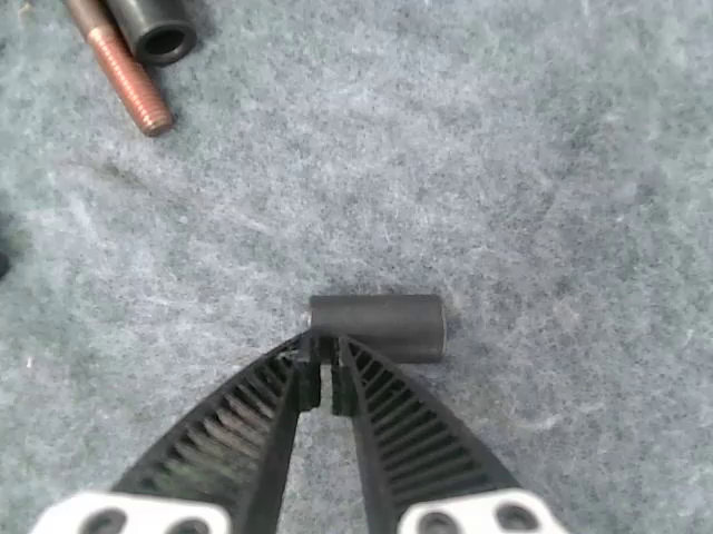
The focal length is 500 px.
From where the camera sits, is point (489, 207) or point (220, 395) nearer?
point (220, 395)

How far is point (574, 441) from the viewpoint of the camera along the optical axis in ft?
0.463

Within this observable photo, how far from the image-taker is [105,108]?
5.70 inches

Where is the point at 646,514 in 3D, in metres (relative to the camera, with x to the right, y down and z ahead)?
(0.078, 0.069, 0.140)

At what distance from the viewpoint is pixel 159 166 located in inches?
5.66

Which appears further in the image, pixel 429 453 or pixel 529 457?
pixel 529 457

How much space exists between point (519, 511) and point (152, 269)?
0.363 ft

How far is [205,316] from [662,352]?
13.0 cm

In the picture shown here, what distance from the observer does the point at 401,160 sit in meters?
0.148

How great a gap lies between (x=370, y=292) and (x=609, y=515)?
0.091m

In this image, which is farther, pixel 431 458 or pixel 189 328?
pixel 189 328

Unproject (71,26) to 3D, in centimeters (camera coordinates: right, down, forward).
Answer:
(-8.6, -7.1, 14.7)

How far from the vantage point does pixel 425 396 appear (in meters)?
0.103

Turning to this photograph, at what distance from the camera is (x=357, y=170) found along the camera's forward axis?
0.482 feet

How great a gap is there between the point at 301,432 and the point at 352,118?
0.091 meters

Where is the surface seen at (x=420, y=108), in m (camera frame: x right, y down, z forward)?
(0.016, -0.048, 0.150)

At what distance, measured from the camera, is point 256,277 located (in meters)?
0.141

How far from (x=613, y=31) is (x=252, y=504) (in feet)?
0.538

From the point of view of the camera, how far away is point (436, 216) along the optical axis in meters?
0.147

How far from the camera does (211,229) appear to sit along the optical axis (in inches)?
5.60

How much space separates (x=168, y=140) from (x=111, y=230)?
30mm
